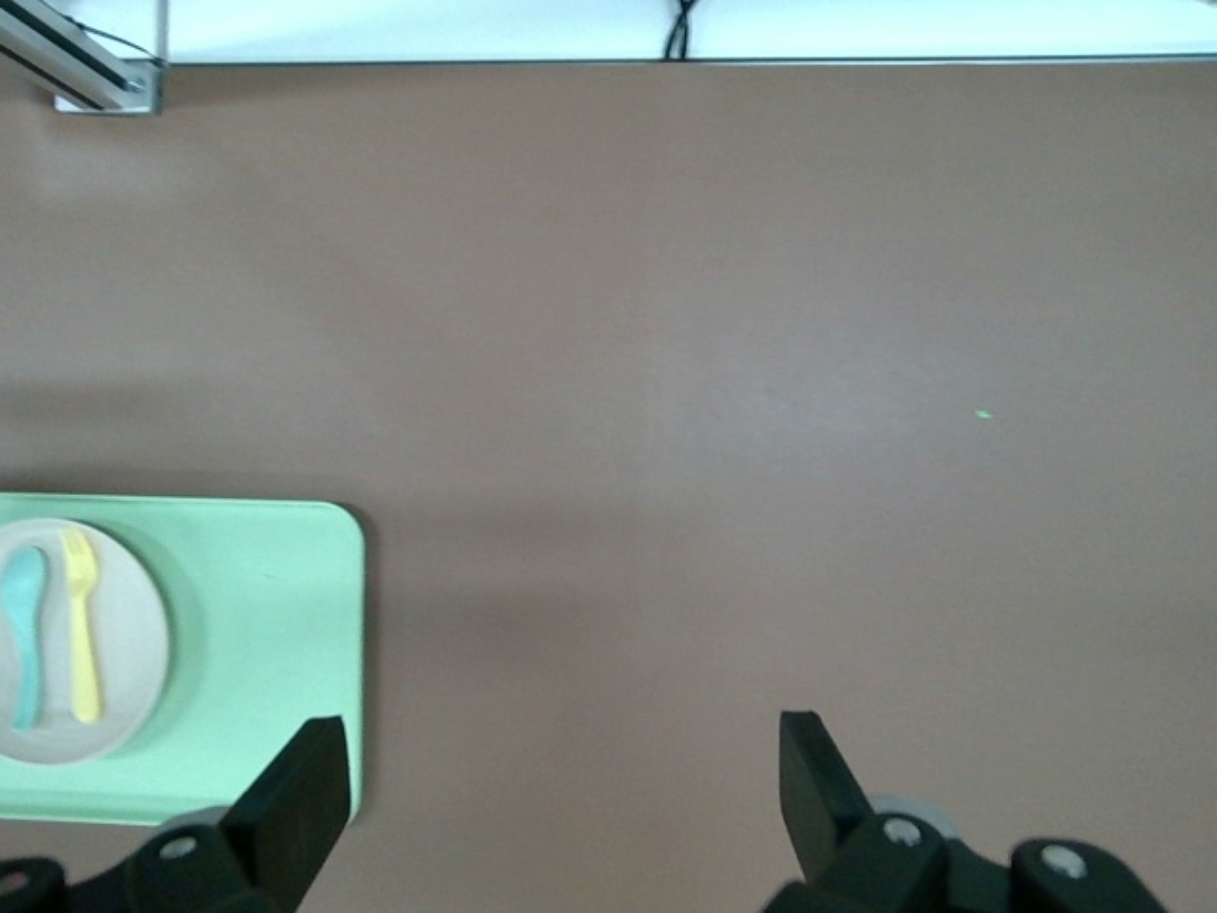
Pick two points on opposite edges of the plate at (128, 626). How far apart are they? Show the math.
True size: about 18.8 cm
Edge pixels: (84, 525), (84, 759)
Apparent size = 759 - 525 = 234 px
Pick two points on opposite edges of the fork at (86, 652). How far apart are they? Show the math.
True size: about 15.7 cm
Edge pixels: (78, 529), (91, 722)
Apparent size = sqrt((91 - 78)^2 + (722 - 529)^2) = 193 px
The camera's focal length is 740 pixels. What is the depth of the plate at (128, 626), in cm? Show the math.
Depth = focal length * true size / apparent size = 740 * 18.8 / 234 = 59.5 cm
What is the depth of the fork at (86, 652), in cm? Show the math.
Depth = focal length * true size / apparent size = 740 * 15.7 / 193 = 60.2 cm
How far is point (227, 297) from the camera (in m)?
0.59
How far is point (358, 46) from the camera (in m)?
0.58
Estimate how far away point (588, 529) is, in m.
0.57
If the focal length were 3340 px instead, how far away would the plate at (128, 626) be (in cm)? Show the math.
Depth = focal length * true size / apparent size = 3340 * 18.8 / 234 = 268.3 cm
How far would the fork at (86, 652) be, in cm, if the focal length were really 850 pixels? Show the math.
Depth = focal length * true size / apparent size = 850 * 15.7 / 193 = 69.1 cm
